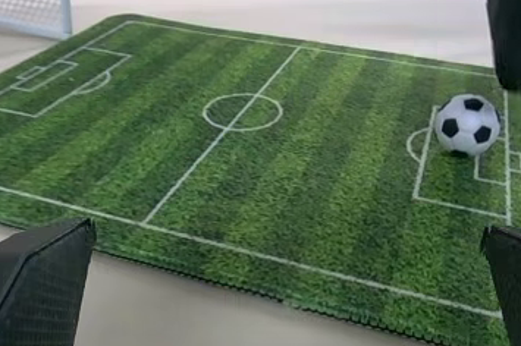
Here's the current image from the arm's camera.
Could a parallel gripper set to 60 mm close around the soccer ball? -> Yes.
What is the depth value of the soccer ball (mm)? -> Estimated at 204 mm.
